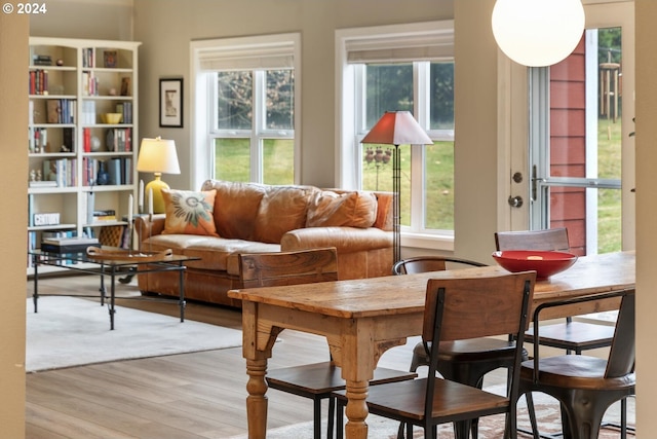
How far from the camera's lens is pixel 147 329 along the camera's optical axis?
23.1 feet

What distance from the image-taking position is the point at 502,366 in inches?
149

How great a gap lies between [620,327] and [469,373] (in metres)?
0.64

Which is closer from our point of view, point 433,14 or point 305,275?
point 305,275

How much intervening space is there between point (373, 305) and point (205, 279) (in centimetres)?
488

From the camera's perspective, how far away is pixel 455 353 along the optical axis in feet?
12.4

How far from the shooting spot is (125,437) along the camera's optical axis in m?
4.48

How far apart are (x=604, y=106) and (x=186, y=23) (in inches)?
202

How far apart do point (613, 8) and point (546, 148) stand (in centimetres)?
86

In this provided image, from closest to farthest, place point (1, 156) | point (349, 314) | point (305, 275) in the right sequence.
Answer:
point (1, 156) → point (349, 314) → point (305, 275)

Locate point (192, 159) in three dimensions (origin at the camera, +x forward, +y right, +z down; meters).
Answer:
(9.88, -1.27, -0.55)

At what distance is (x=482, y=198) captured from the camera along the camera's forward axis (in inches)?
246

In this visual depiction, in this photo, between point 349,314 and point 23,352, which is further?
point 349,314

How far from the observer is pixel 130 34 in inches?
412

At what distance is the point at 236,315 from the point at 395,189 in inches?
57.5

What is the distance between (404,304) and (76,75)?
23.7ft

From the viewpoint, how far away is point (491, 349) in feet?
12.7

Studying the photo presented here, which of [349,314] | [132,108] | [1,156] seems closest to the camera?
[1,156]

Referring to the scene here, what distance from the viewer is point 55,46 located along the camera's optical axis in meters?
9.86

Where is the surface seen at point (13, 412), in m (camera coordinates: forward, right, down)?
(2.32, -0.69, 0.42)

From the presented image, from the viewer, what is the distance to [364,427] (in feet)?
10.4

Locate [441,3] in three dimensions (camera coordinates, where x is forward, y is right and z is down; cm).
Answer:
(766, 82, -156)

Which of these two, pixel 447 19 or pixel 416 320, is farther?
pixel 447 19
